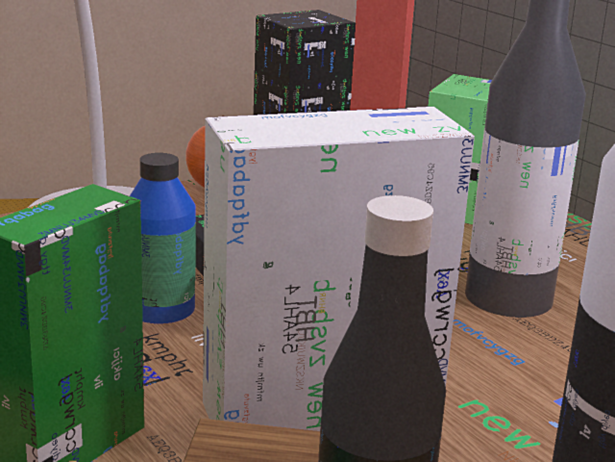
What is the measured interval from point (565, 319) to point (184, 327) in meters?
0.318

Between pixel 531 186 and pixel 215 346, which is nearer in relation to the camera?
pixel 215 346

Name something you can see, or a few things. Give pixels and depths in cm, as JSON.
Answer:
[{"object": "box", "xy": [313, 245], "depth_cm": 64.8}]

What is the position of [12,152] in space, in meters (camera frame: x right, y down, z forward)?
(-0.912, -0.243, 3.268)

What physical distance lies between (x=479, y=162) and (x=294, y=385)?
1.409ft

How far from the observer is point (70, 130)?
3265 mm

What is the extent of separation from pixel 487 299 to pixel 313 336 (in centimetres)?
26.0

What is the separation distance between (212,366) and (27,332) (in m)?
0.142

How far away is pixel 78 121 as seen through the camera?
3257mm

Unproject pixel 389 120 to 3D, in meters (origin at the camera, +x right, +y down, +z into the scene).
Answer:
(0.052, -0.070, 0.670)

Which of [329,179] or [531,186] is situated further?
[531,186]

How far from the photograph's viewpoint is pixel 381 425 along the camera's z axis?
489 mm

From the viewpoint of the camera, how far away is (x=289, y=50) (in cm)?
99.0

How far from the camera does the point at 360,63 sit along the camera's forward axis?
85.89 inches

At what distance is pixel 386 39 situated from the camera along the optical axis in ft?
6.879

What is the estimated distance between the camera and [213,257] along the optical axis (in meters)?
0.667

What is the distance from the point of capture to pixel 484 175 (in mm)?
862
